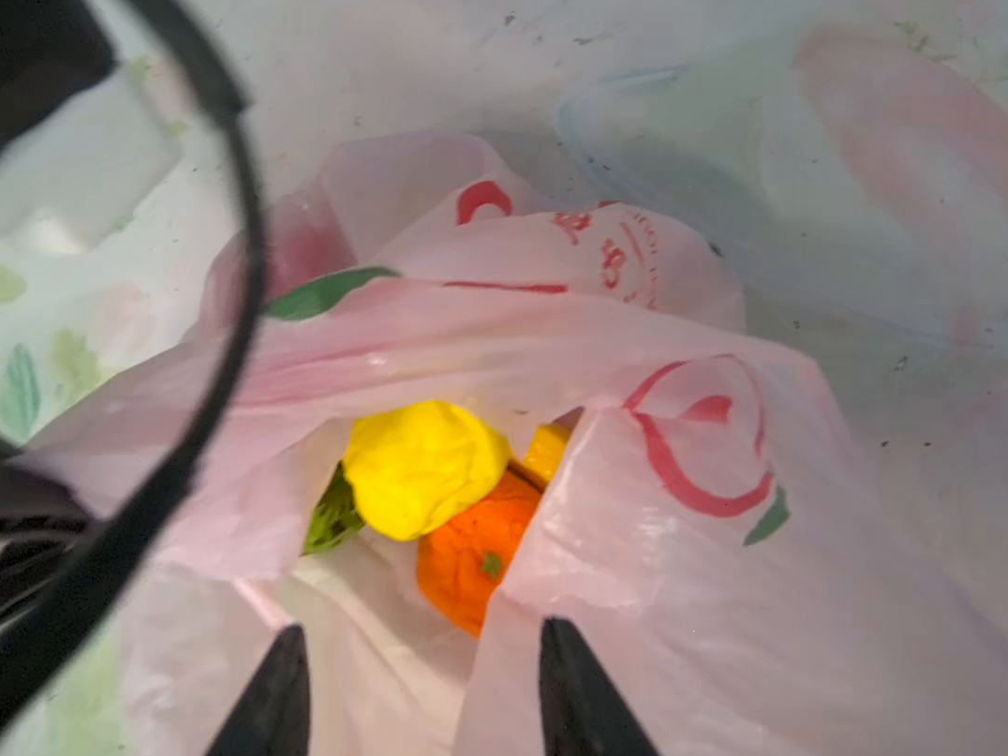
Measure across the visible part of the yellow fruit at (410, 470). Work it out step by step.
Actual span: about 6.0 cm
Edge pixels: (353, 491), (504, 438)
Span in pixels = sqrt((504 - 353)^2 + (491 - 438)^2) = 160 px
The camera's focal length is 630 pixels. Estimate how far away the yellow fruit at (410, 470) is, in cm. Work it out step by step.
Distance from the camera = focal length * actual span / span in pixels = 630 * 6.0 / 160 = 23.6 cm
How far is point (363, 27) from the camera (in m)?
0.371
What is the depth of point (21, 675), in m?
0.094
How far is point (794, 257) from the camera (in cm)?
31.4
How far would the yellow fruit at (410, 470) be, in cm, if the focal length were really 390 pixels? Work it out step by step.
Distance from the camera = focal length * actual span / span in pixels = 390 * 6.0 / 160 = 14.6 cm
